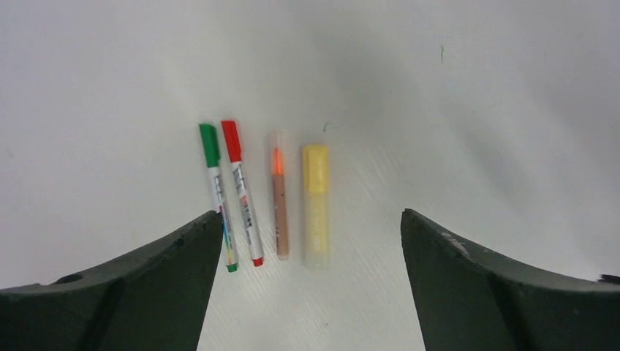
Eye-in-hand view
**Which object has less sideways clearance from the picture's left border, the yellow cap at (x=315, y=167) or the green cap at (x=209, y=144)? Answer in JSON.**
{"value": "the green cap"}

**Would a leftward swipe starting at the yellow pen at (x=315, y=224), as seen by the camera, head toward the green cap at (x=209, y=144)? Answer in JSON.**
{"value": "yes"}

